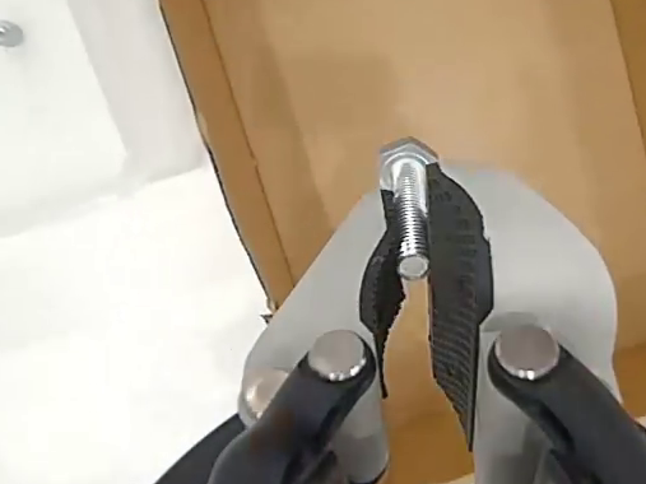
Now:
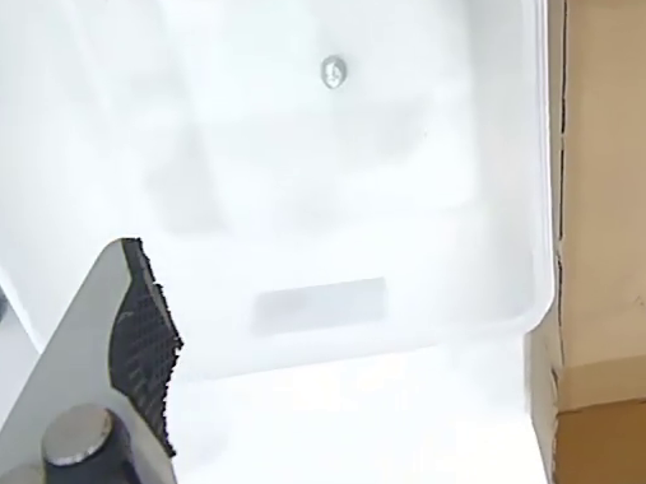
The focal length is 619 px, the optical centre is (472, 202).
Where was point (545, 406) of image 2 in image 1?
hidden
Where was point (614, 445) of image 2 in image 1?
[428, 446]
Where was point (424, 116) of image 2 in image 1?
[105, 69]
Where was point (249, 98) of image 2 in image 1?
out of view
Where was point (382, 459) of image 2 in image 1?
out of view
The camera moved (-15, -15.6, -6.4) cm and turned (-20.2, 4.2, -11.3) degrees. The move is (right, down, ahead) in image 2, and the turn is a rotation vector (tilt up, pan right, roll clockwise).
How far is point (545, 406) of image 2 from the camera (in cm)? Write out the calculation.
Same point in image 1: hidden, so can't triangulate
Depth by eye ≈ 35.4 cm
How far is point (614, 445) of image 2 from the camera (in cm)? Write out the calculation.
Same point in image 1: (428, 446)
Lens distortion: small
Without the rotation = (428, 446) rotated by (20.2, -4.2, 11.3) degrees = (363, 202)
Shift in x = 363 - 614 = -251 px
Pixels from centre = 363 - 472 = -109 px
Depth = (focal length × move right - pixels from centre × move ahead) / shift = (619 × (-15) - (-109) × (-6.4)) / (-251) = (-9285 - 697.6) / (-251) = -9982.6 / (-251) = 39.8 cm
